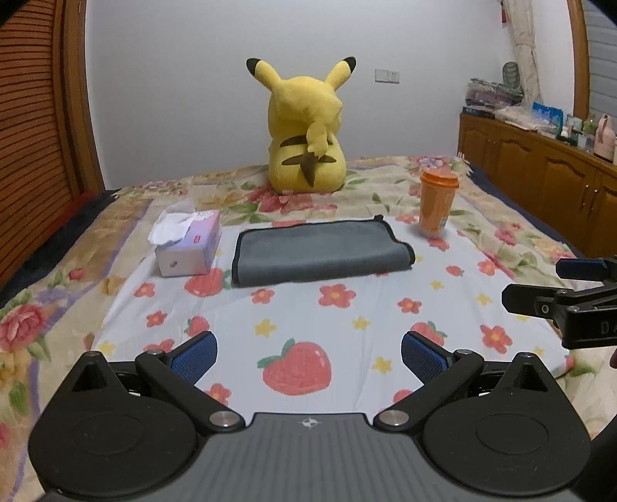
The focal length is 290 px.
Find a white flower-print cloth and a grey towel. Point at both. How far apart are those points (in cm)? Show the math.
White flower-print cloth: pixel (309, 324), depth ≈ 37.3 cm
Grey towel: pixel (320, 253), depth ≈ 49.0 cm
Gap across the image ≈ 10.1 cm
Depth gap = 49.0 − 37.3 = 11.7 cm
Total distance = √(gap across the image² + depth gap²) = √(10.1² + 11.7²) = 15.5 cm
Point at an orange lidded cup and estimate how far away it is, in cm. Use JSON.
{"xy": [438, 203], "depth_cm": 52.6}
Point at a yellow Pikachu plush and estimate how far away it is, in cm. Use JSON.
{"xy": [309, 131], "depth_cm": 72.1}
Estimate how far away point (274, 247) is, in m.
0.514
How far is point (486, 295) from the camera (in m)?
0.409
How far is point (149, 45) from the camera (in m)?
1.155
